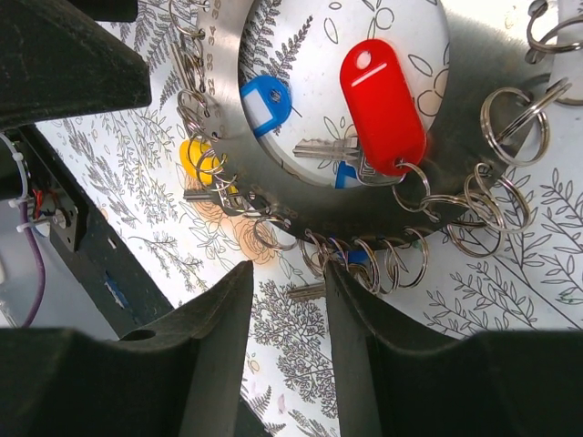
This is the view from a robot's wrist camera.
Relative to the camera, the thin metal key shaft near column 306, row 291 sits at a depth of 18 cm.
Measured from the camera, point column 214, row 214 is 21 cm away.
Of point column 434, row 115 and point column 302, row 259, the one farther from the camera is point column 302, row 259.
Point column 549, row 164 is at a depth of 11 cm.
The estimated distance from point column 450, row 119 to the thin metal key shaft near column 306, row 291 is 10 cm.
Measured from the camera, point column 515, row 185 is 11 cm away.
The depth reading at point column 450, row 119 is 11 cm.
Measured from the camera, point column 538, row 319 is 12 cm away.
